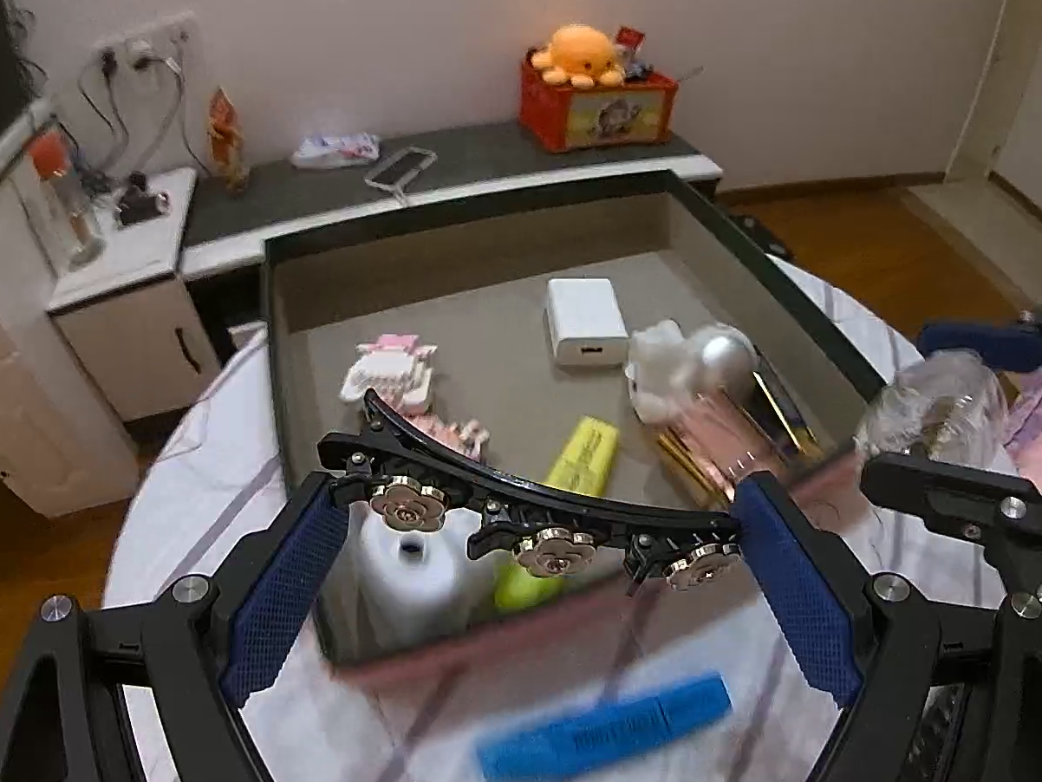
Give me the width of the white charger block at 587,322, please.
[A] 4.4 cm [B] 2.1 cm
[A]
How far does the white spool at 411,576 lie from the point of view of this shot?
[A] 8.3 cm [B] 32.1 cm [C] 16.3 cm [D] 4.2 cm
[C]
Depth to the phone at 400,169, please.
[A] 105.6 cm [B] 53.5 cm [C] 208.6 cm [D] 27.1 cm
[A]
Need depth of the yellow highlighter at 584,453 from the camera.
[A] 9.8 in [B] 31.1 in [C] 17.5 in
[A]
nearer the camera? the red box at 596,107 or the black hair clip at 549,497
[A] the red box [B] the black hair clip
[B]
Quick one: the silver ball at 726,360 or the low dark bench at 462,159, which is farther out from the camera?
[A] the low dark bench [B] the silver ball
[A]
